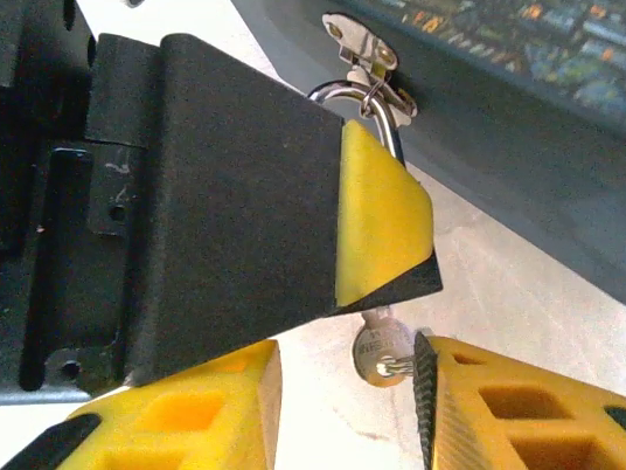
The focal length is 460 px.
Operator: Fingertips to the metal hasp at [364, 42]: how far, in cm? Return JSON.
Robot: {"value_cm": 6.8}
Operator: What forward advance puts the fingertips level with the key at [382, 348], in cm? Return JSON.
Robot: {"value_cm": 2.4}
